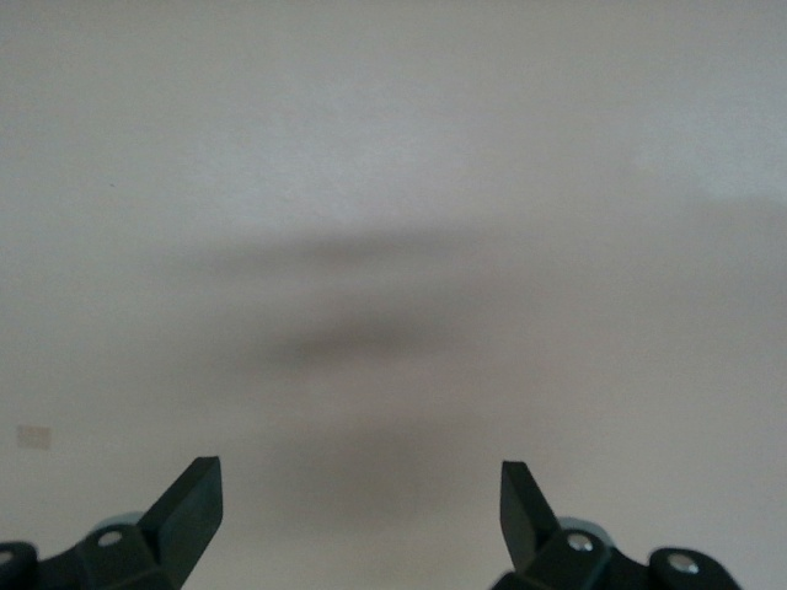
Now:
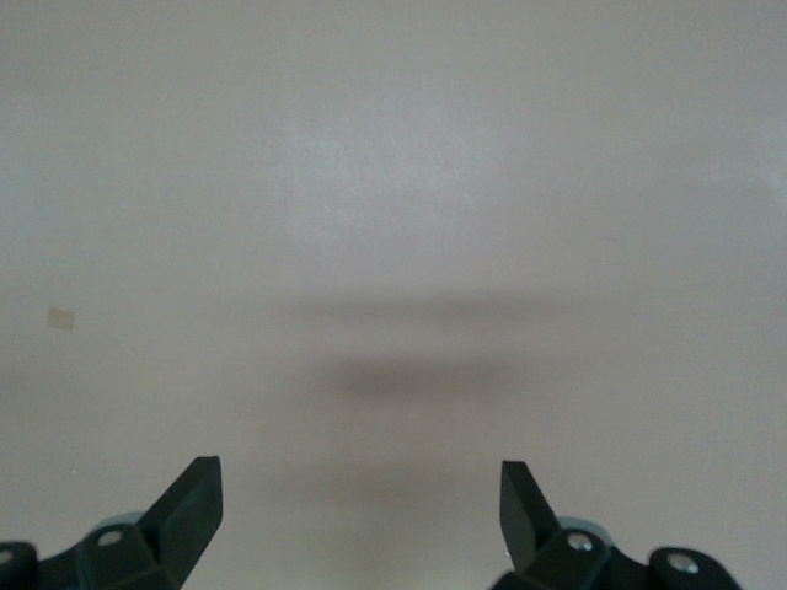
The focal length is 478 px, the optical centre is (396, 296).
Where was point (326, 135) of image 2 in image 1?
[340, 196]
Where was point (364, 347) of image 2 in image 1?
[400, 422]
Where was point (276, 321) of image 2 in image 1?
[299, 407]
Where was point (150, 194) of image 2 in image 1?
[134, 282]
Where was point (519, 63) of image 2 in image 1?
[547, 100]
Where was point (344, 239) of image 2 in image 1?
[370, 309]
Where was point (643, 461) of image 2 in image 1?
[685, 493]
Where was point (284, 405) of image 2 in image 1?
[317, 495]
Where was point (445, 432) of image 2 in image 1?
[491, 496]
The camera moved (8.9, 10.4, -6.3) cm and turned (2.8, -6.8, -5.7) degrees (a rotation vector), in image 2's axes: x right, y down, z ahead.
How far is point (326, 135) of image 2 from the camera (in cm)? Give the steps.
Same point in image 1: (340, 196)
Lens distortion: small
Corrected for the turn = (340, 196) rotated by (-2.8, 6.8, 5.7) degrees = (406, 218)
Parallax in y = 218 - 135 = 83 px
Pixels from centre = 218 - 296 = -78 px
Depth = (focal length × move down - pixels from centre × move ahead) / parallax = (478 × 10.4 - (-78) × (-6.3)) / 83 = (4971.2 - 491.4) / 83 = 4479.8 / 83 = 54.0 cm
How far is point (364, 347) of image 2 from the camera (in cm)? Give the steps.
Same point in image 1: (400, 422)
Lens distortion: small
Corrected for the turn = (400, 422) rotated by (-2.8, 6.8, 5.7) degrees = (443, 451)
Parallax in y = 451 - 347 = 104 px
Pixels from centre = 451 - 296 = 155 px
Depth = (focal length × move down - pixels from centre × move ahead) / parallax = (478 × 10.4 - 155 × (-6.3)) / 104 = (4971.2 - (-976.5)) / 104 = 5947.7 / 104 = 57.2 cm
